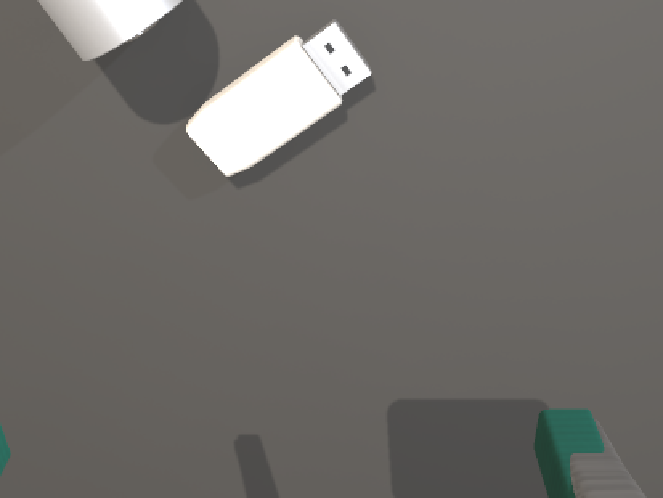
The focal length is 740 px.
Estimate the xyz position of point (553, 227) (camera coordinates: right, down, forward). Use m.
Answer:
(0.058, -0.006, 0.192)

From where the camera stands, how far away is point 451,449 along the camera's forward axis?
0.23 metres

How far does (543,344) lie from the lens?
0.21 meters

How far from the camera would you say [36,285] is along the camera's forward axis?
19.8 centimetres

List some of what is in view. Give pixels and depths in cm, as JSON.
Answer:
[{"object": "plug", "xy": [278, 98], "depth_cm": 16.3}]

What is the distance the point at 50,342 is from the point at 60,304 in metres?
0.01

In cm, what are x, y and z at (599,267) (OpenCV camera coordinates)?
(7.2, 0.5, 19.9)

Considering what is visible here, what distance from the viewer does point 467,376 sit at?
0.717ft

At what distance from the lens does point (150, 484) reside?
23.9cm

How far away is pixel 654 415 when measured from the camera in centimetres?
22.9

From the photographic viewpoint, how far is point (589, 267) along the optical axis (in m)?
0.20

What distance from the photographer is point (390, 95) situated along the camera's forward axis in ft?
0.56
